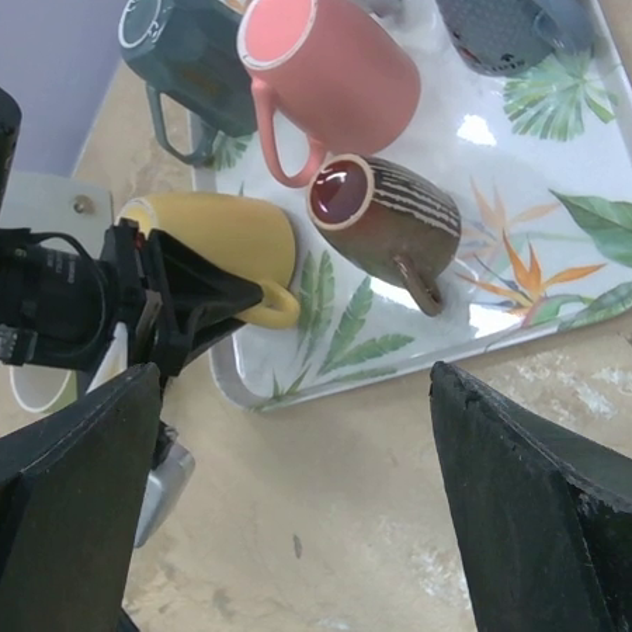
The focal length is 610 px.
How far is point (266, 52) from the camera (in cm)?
34.2
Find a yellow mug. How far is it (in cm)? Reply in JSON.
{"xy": [225, 236], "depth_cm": 36.9}
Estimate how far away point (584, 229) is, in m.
0.324
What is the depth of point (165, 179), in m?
0.554
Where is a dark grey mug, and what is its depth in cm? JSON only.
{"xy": [188, 42], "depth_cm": 40.7}
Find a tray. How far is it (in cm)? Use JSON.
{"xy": [629, 197], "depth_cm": 31.4}
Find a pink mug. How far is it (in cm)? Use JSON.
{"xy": [327, 62], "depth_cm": 34.1}
